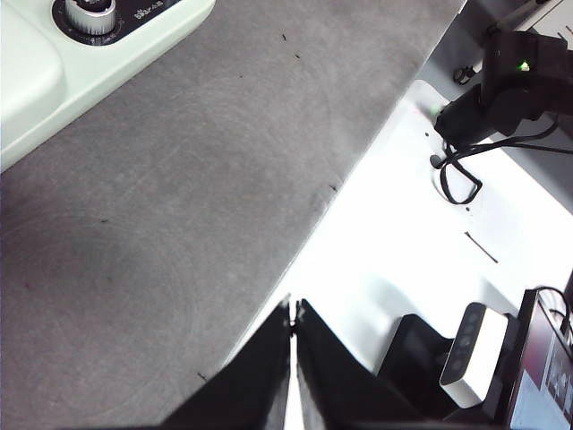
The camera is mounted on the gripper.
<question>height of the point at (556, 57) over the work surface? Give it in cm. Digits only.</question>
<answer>15.0</answer>
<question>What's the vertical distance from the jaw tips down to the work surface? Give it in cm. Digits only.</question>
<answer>21.2</answer>
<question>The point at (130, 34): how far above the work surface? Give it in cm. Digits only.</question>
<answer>6.2</answer>
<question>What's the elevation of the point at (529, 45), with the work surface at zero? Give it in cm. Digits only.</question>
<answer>13.9</answer>
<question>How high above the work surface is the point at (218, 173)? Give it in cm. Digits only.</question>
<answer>0.0</answer>
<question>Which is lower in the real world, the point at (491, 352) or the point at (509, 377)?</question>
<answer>point at (509, 377)</answer>
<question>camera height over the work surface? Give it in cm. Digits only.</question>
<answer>32.5</answer>
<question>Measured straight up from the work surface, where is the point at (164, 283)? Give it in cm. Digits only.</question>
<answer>0.0</answer>
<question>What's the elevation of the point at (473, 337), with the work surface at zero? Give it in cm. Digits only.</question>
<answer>10.5</answer>
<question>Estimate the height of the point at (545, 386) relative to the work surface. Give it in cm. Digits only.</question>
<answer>3.6</answer>
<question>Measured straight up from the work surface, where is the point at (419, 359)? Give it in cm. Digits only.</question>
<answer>1.7</answer>
